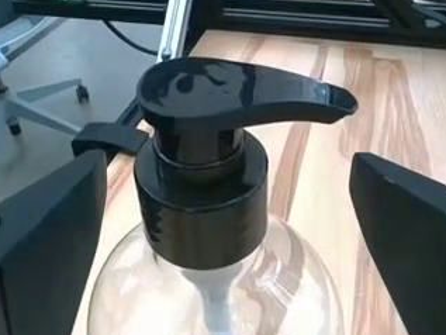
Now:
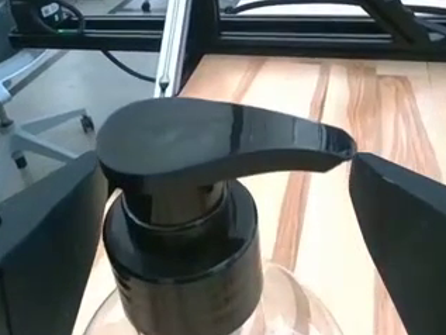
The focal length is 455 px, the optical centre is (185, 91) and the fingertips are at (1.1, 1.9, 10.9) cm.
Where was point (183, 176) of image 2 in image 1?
[207, 121]
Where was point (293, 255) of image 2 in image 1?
[285, 211]
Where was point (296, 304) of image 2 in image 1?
[291, 249]
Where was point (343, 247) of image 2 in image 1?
[331, 202]
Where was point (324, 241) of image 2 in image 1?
[314, 198]
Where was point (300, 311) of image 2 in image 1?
[294, 255]
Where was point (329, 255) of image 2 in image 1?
[318, 209]
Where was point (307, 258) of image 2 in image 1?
[298, 215]
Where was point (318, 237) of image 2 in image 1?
[309, 195]
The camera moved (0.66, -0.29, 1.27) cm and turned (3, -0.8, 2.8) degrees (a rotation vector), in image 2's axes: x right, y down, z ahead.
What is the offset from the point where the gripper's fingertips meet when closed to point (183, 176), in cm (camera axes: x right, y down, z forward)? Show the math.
Same point in image 1: (207, 121)
Lens distortion: small
Without the rotation = (207, 121) rotated by (-3, 0.8, -2.8) degrees = (216, 144)
Shift in x = 216 - 183 = 33 px
Pixels from centre = 216 - 185 = 31 px
Depth = (focal length * move right - pixels from centre * move ahead) / shift = (455 * 0.66 - 31 * 1.27) / 33 = (300.3 - 39.37) / 33 = 260.93 / 33 = 7.9 cm
Right of the camera = (x - centre x) * depth / focal length = (183 - 185) * 7.9 / 455 = 0.0 cm
Down from the camera = (y - centre y) * depth / focal length = (176 - 91) * 7.9 / 455 = 1.5 cm
Offset = (right, down, depth) - fingertips = (0.0, 1.5, 7.9) - (1.1, 1.9, 10.9) = (-1.1, -0.4, -3.0) cm
Between the fingers? maybe
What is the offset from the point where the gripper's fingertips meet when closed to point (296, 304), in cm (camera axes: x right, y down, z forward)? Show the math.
Same point in image 1: (291, 249)
Lens distortion: small
Without the rotation = (291, 249) rotated by (-3, 0.8, -2.8) degrees = (308, 271)
Shift in y = 271 - 304 = -33 px
Pixels from centre = 271 - 91 = 180 px
Depth = (focal length * move down - pixels from centre * move ahead) / shift = (455 * (-0.29) - 180 * 1.27) / (-33) = (-131.95 - 228.6) / (-33) = -360.55 / (-33) = 10.9 cm
Right of the camera = (x - centre x) * depth / focal length = (296 - 185) * 10.9 / 455 = 2.7 cm
Down from the camera = (y - centre y) * depth / focal length = (304 - 91) * 10.9 / 455 = 5.1 cm
Offset = (right, down, depth) - fingertips = (2.7, 5.1, 10.9) - (1.1, 1.9, 10.9) = (1.6, 3.2, 0.0) cm
Between the fingers? no
